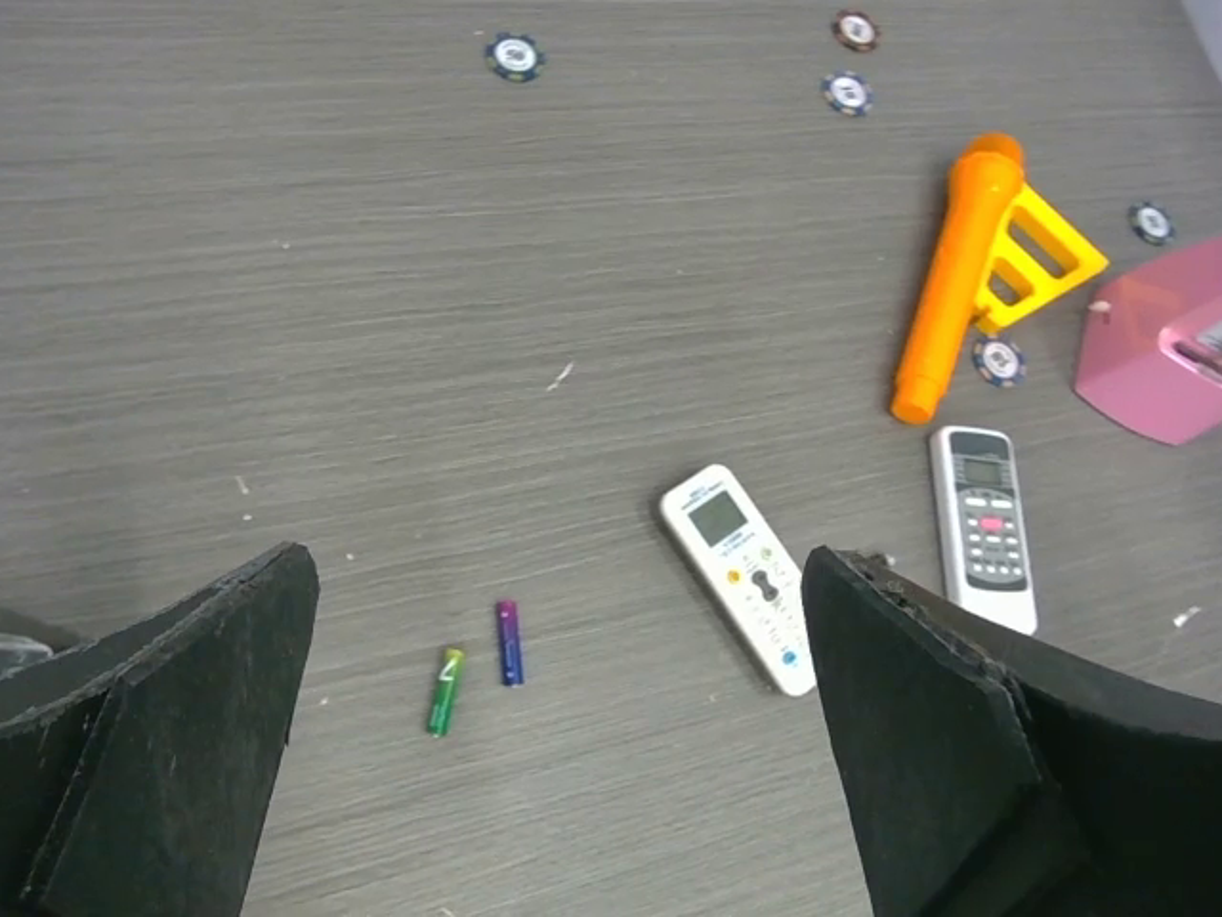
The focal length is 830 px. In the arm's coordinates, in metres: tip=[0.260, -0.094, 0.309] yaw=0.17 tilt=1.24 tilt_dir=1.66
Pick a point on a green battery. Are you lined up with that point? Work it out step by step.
Green battery: pixel (443, 690)
Spot straight below the gripper: (445, 695)
Offset right in the image ≈ -0.001 m
Offset up in the image ≈ 0.003 m
Image right, in the arm's axes = (cos(yaw), sin(yaw)) = (cos(0.17), sin(0.17)) = (0.986, 0.169)
Image up, in the arm's axes = (-sin(yaw), cos(yaw)) = (-0.169, 0.986)
Move = offset right * image right + offset up * image up = -0.001 * (0.986, 0.169) + 0.003 * (-0.169, 0.986) = (-0.001, 0.003) m
Target = tip + move = (0.260, -0.094) + (-0.001, 0.003) = (0.259, -0.091) m
Distance to move = sqrt((-0.001)^2 + 0.003^2) = 0.003 m
Lined up (within 0.02 m)? 0.003 < 0.02, so yes
